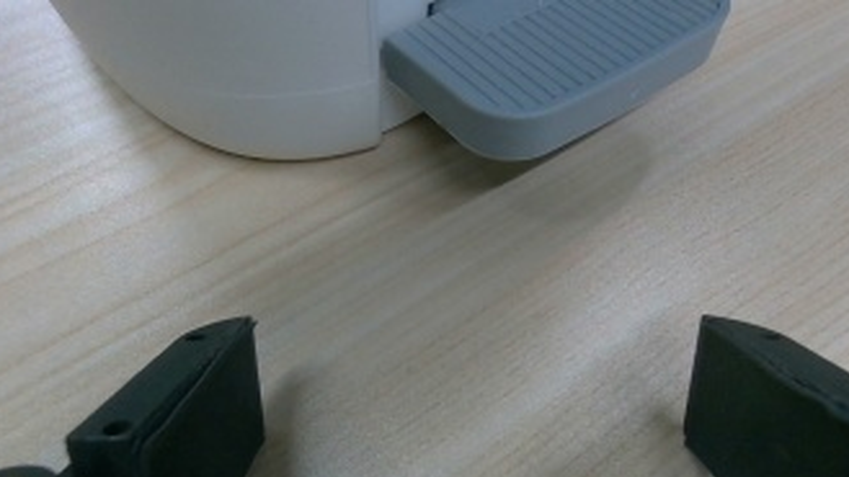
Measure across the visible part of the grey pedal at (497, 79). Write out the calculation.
True span ≈ 5.6 cm
Edges: (393, 79), (677, 79)
Apparent span = 677 - 393 = 284 px
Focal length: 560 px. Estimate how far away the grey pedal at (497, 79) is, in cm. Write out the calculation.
Distance from the camera = focal length * true span / apparent span = 560 * 5.6 / 284 = 11.0 cm
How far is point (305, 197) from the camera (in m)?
0.134
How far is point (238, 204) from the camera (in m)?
0.132
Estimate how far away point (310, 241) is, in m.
0.128
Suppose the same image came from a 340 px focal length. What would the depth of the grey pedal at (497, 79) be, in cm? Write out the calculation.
Distance from the camera = focal length * true span / apparent span = 340 * 5.6 / 284 = 6.7 cm
